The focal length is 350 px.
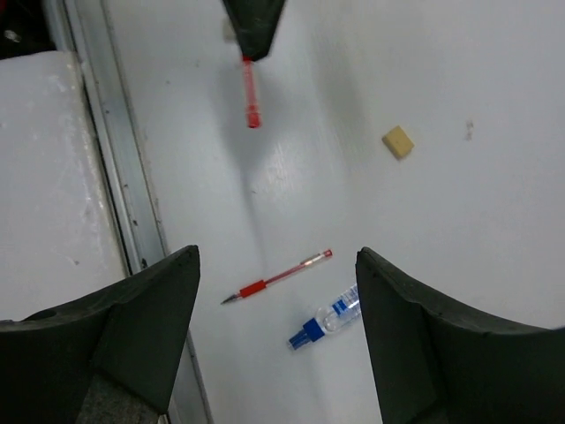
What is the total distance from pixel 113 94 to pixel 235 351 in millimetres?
326

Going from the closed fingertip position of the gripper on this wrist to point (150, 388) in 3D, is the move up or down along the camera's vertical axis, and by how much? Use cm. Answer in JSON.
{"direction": "down", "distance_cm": 3.2}

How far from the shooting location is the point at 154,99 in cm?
39.8

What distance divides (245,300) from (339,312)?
106mm

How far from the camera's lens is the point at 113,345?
3.08 inches

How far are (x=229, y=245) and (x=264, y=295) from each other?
0.070m

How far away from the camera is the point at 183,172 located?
39.6 cm

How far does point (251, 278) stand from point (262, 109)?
0.196m

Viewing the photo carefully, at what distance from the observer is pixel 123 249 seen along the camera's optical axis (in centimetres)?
38.9

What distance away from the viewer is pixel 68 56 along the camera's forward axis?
15.29 inches

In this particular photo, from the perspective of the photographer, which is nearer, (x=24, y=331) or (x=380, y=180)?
(x=24, y=331)

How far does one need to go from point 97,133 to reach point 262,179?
0.200 metres

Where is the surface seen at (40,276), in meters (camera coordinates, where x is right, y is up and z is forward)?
(-0.273, -0.074, 0.374)

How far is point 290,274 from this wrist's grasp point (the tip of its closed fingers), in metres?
0.255

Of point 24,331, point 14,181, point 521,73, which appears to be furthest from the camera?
point 521,73

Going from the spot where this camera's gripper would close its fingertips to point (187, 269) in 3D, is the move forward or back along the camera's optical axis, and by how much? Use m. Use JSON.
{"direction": "back", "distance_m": 0.018}

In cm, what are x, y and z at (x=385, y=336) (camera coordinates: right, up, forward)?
(2.8, -3.8, 10.2)

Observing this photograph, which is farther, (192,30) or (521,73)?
(521,73)

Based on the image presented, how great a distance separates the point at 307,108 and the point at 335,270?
0.194 m

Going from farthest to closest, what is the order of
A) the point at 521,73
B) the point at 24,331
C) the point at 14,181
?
the point at 521,73 → the point at 14,181 → the point at 24,331

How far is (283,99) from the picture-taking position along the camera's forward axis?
0.409 metres

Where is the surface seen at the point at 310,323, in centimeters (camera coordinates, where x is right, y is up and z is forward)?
(2.2, -12.5, 37.9)

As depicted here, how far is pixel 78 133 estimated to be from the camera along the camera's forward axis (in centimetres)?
38.3

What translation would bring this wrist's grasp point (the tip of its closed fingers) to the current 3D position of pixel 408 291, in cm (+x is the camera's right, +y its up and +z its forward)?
(3.8, -0.3, -5.5)

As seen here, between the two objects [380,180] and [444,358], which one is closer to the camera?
[444,358]

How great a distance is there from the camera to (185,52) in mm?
403

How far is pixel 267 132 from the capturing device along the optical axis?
406 millimetres
